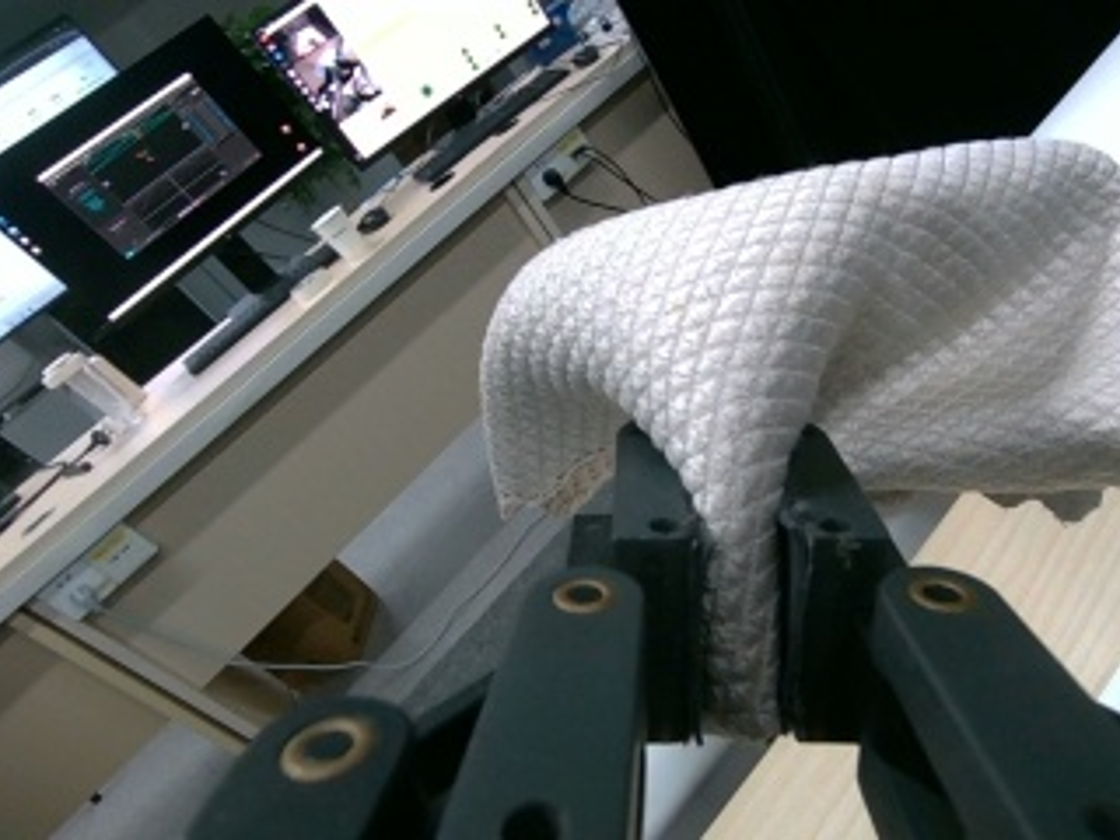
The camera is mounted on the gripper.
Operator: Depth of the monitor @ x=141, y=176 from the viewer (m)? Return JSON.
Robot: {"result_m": 1.600}
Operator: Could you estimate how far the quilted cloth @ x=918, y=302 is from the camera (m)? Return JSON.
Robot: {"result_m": 0.101}
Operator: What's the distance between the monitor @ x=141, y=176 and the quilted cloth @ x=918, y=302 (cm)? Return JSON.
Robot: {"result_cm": 193.9}
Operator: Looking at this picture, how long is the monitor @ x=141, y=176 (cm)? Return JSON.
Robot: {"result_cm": 61.0}
